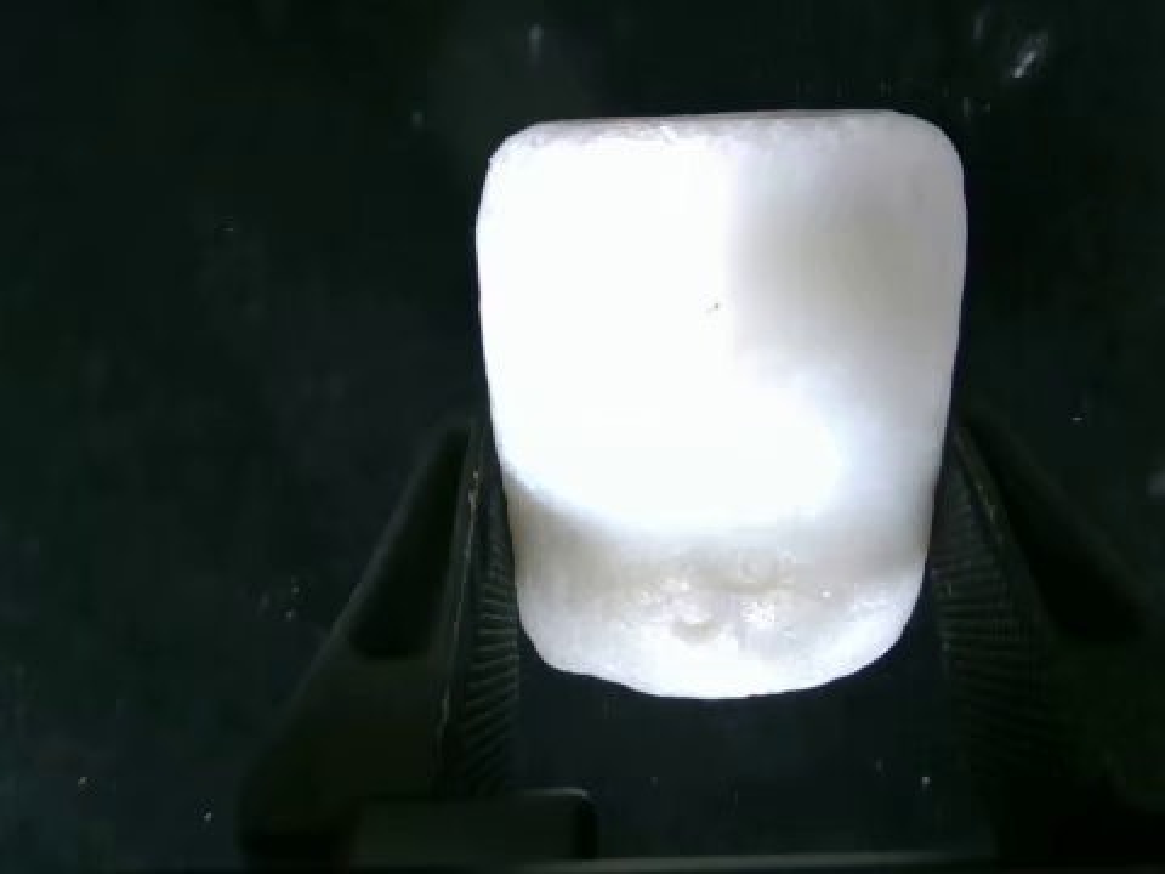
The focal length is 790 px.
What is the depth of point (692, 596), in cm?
10.9
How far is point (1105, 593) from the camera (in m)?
0.086
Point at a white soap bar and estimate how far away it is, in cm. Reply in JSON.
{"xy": [722, 253], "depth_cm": 9.2}
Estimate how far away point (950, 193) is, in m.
0.097
